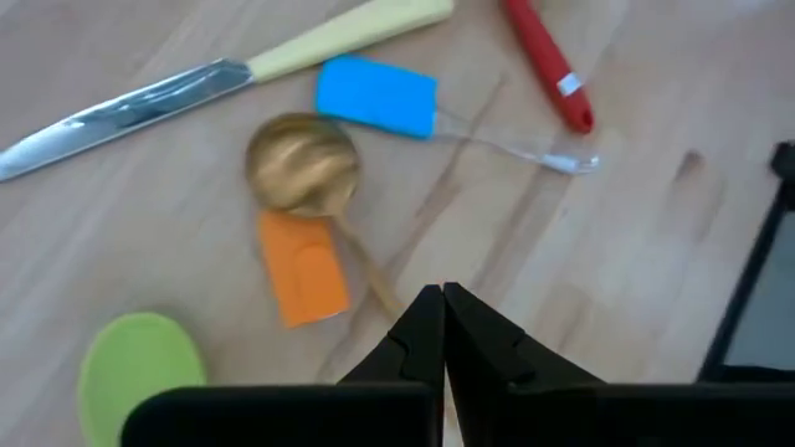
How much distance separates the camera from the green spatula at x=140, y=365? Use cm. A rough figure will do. 16 centimetres from the camera.
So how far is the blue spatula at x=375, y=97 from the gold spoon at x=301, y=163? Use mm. roughly 49 millimetres
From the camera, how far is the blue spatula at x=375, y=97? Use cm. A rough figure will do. Approximately 20 centimetres.
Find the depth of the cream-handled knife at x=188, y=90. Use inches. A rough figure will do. I'd estimate 7 inches.
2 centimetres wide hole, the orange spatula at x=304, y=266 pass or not no
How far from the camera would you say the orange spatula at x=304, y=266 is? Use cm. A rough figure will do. Around 19 centimetres.
